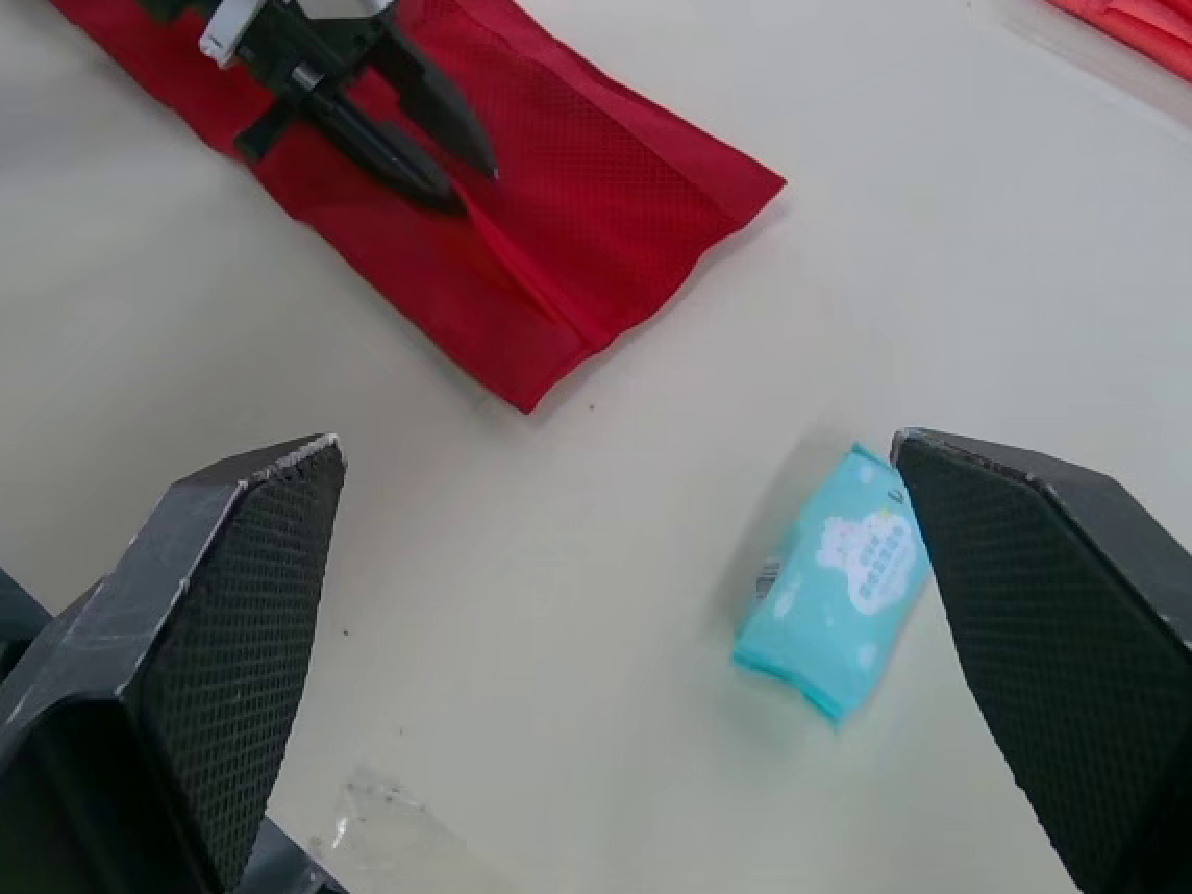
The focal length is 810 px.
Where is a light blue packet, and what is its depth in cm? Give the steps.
Position in the image: (847, 574)
Edges: (781, 543), (904, 619)
Apparent span = √((904 − 781)² + (619 − 543)²) = 145 px
True span ≈ 4.4 cm
Depth = focal length × true span ÷ apparent span = 810 × 4.4 ÷ 145 = 24.6 cm
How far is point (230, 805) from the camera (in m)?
0.07
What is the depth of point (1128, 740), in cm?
6.3
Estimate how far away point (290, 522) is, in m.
0.08
